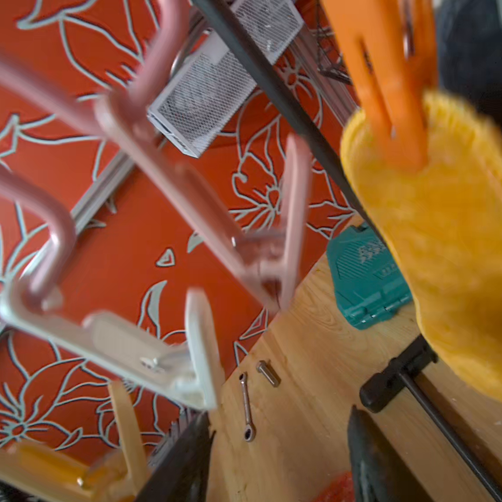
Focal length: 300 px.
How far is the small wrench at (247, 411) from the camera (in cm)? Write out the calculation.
Physical span ≈ 13.0 cm
Opposite edges: (244, 372), (250, 441)
Span in pixels = √((250 − 244)² + (441 − 372)²) = 69 px
Depth = focal length × physical span ÷ span in pixels = 300 × 13.0 ÷ 69 = 56.5 cm
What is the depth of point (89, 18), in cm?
46.5
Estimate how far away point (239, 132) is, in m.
0.600
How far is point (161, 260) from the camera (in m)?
0.611
